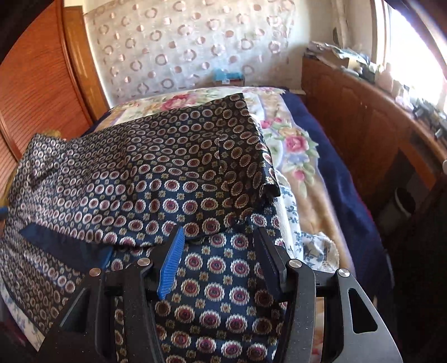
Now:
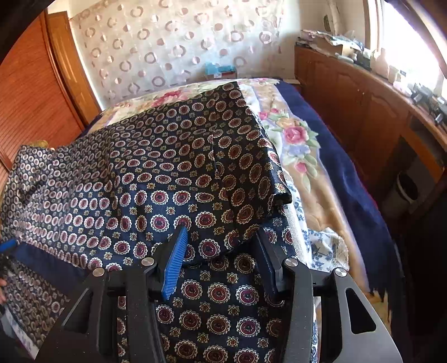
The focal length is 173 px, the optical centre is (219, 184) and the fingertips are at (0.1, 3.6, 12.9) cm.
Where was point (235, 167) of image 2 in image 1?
[236, 165]
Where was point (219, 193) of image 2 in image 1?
[222, 185]
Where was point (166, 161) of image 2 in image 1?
[177, 157]
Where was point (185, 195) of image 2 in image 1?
[193, 185]
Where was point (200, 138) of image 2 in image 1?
[208, 140]
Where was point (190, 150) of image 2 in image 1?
[198, 150]
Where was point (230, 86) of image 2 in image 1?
[236, 97]
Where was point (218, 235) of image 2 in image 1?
[219, 215]
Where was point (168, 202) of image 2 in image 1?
[179, 189]
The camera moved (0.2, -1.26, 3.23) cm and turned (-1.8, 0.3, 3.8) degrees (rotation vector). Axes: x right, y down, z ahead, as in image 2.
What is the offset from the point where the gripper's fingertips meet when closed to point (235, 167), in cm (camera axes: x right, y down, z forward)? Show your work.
In image 1: (236, 165)
Lens distortion: small
With the camera's turn undone = (236, 165) rotated by (1.8, -0.3, -3.8) degrees = (234, 158)
Parallax in y = 158 - 167 = -9 px, too small to triangulate
Estimated depth: about 14.1 cm
Right of the camera = (x - centre x) * depth / focal length = (235 - 219) * 14.1 / 173 = 1.3 cm
Down from the camera = (y - centre y) * depth / focal length = (167 - 184) * 14.1 / 173 = -1.4 cm
From the fingertips = (right, down, depth) - fingertips = (1.3, -1.4, 14.1) - (0.1, 3.6, 12.9) = (1.2, -5.0, 1.2) cm
Between the fingers? no
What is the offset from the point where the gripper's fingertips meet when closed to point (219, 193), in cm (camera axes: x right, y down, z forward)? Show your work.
In image 1: (222, 185)
Lens distortion: small
With the camera's turn undone = (222, 185) rotated by (1.8, -0.3, -3.8) degrees = (221, 179)
Parallax in y = 179 - 193 = -14 px
Pixels from centre = 179 - 184 = -5 px
Depth = (focal length * move down - pixels from centre * move ahead) / parallax = (173 * (-1.26) - (-5) * 3.23) / (-14) = (-217.98 - (-16.15)) / (-14) = -201.83 / (-14) = 14.4 cm
Right of the camera = (x - centre x) * depth / focal length = (219 - 219) * 14.4 / 173 = 0.0 cm
Down from the camera = (y - centre y) * depth / focal length = (193 - 184) * 14.4 / 173 = 0.7 cm
From the fingertips = (right, down, depth) - fingertips = (0.0, 0.7, 14.4) - (0.1, 3.6, 12.9) = (-0.1, -2.9, 1.5) cm
Between the fingers? no
